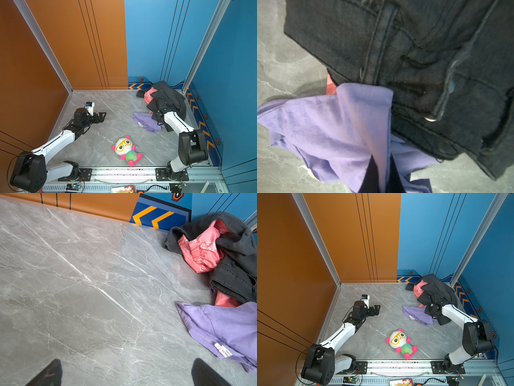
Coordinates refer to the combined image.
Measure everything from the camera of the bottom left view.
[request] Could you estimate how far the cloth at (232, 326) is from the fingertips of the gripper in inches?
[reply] about 13.8 inches
